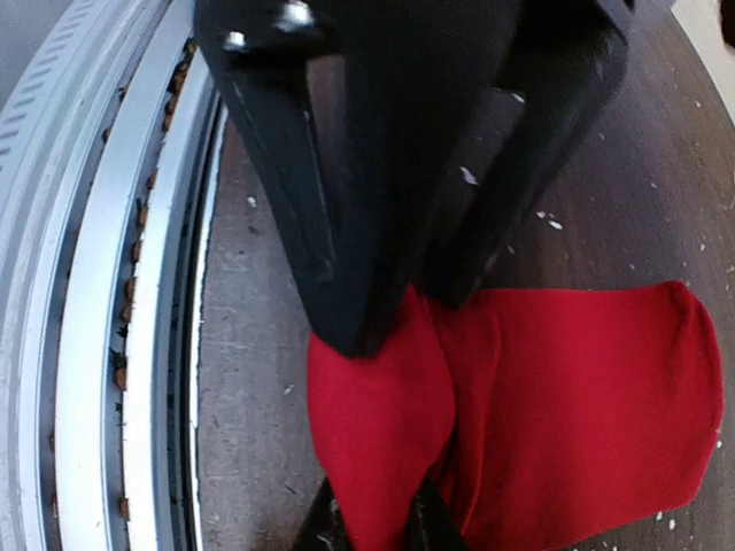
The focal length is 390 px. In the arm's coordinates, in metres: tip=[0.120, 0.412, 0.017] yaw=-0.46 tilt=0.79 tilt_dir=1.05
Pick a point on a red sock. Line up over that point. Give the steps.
Red sock: pixel (559, 412)
Spot straight below the gripper: (378, 482)
Offset right in the picture ≈ 0.056 m
Offset up in the picture ≈ 0.015 m
Picture right, in the arm's axes = (cos(yaw), sin(yaw)) = (cos(-0.46), sin(-0.46)) = (0.896, -0.444)
Picture up, in the arm's axes = (-sin(yaw), cos(yaw)) = (0.444, 0.896)
Move = offset right * picture right + offset up * picture up = 0.056 * (0.896, -0.444) + 0.015 * (0.444, 0.896) = (0.057, -0.011) m
New position = tip + move = (0.120, 0.412) + (0.057, -0.011) = (0.177, 0.401) m
Length of the move = sqrt(0.057^2 + (-0.011)^2) = 0.058 m
Lined up to begin with (within 0.02 m)? 0.058 >= 0.02, so no
